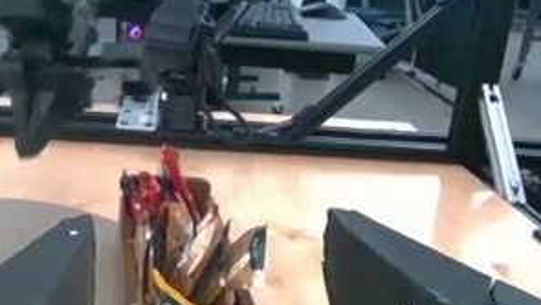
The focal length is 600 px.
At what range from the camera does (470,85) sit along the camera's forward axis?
0.781 meters

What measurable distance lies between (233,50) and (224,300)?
2.849ft

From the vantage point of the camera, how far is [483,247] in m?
0.597

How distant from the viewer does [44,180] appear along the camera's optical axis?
604 mm

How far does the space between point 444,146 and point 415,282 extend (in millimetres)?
770

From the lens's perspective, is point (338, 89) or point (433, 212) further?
point (338, 89)

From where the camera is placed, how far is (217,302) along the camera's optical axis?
343 mm

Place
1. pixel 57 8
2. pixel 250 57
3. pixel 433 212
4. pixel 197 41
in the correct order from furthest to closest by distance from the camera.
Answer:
pixel 250 57 > pixel 197 41 > pixel 433 212 > pixel 57 8

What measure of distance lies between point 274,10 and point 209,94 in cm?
67.4

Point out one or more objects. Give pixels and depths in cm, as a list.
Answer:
- tea [186,269]: 33.5 cm

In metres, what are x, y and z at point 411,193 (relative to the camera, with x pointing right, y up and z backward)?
(0.150, -0.044, -0.699)

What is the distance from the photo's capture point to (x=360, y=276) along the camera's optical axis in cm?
9.5

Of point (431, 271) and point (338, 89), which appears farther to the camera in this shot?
point (338, 89)

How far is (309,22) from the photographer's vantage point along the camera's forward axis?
1.436 metres

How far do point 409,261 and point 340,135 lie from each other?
74.5 centimetres

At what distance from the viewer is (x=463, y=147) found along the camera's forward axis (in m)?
0.805

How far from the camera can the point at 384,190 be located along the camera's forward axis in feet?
2.300

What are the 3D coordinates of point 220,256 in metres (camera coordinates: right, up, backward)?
(-0.030, -0.060, -0.353)
